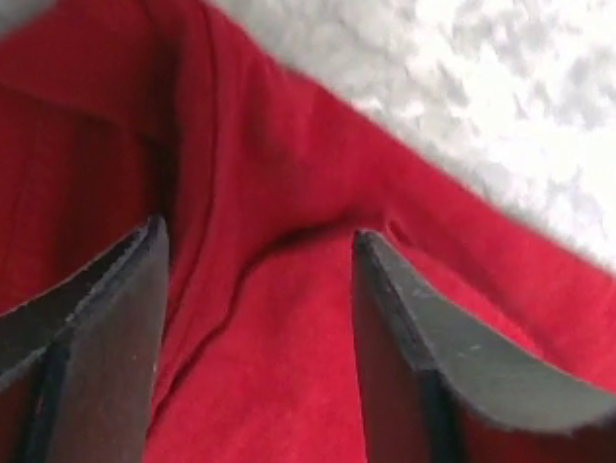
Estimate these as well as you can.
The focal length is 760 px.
For this photo, is pixel (68, 384) or pixel (84, 183) closer to the camera?
[1] pixel (84, 183)
[2] pixel (68, 384)
Answer:
2
For this photo, is pixel (467, 253) or pixel (158, 16) closer to the camera?
[1] pixel (158, 16)
[2] pixel (467, 253)
Answer:
1
For this photo, is pixel (47, 35) or pixel (193, 234) closer to the camera?
[1] pixel (193, 234)
[2] pixel (47, 35)
Answer:
2
How far is pixel (152, 88) from me, looking through this camera?
[1] 10.7cm
[2] 7.2cm
[3] 16.0cm
[4] 4.8cm
Answer:
3
